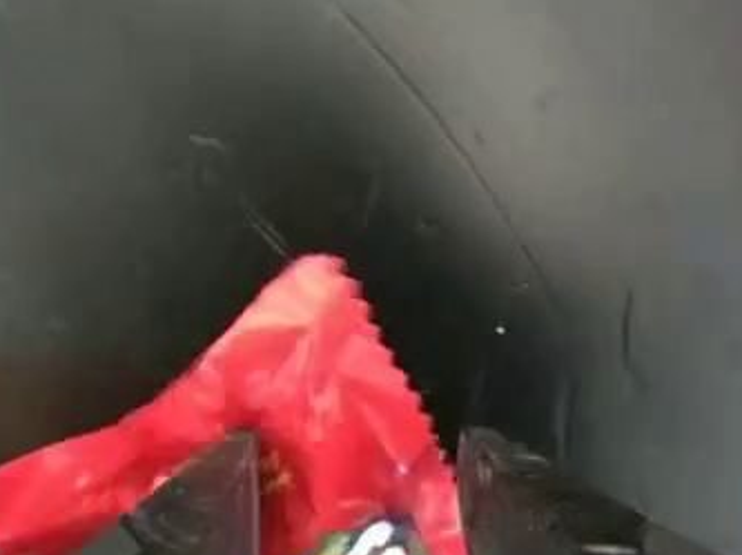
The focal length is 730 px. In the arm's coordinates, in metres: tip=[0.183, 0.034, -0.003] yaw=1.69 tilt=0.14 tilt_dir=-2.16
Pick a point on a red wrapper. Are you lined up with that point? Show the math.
Red wrapper: at (330, 466)
Spot straight below the gripper: (362, 462)
Gap right in the picture ≈ -0.005 m
Gap up in the picture ≈ 0.003 m
Picture right, in the arm's axes = (cos(yaw), sin(yaw)) = (cos(1.69), sin(1.69)) = (-0.119, 0.993)
Picture up, in the arm's axes = (-sin(yaw), cos(yaw)) = (-0.993, -0.119)
Move = gap right · picture right + gap up · picture up = -0.005 · (-0.119, 0.993) + 0.003 · (-0.993, -0.119) = (-0.002, -0.005) m
Target = tip + move = (0.183, 0.034) + (-0.002, -0.005) = (0.181, 0.029) m
Length of the move = √((-0.002)² + (-0.005)²) = 0.005 m
Lined up (within 0.02 m)? 0.005 < 0.02, so yes
